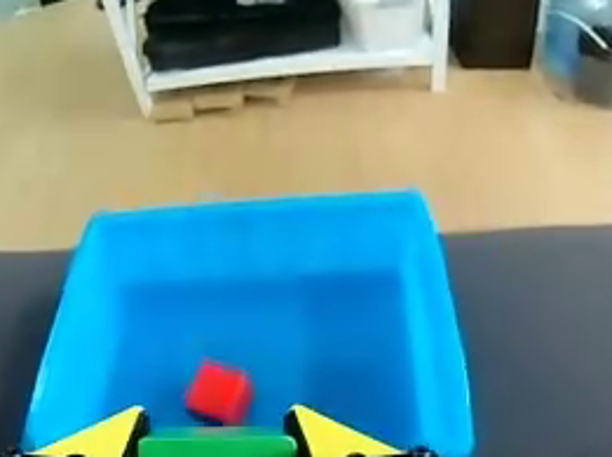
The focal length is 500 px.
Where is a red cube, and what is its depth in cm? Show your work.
Position in the image: (221, 392)
Opposite edges: (192, 382), (247, 407)
Span in pixels = √((247 - 192)² + (407 - 382)²) = 60 px
Actual span ≈ 3.5 cm
Distance from the camera = focal length · actual span / span in pixels = 500 · 3.5 / 60 = 29.2 cm
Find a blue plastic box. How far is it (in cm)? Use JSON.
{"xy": [320, 294], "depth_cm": 34.2}
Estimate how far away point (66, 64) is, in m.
2.353
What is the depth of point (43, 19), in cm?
292.5
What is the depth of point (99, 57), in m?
2.313
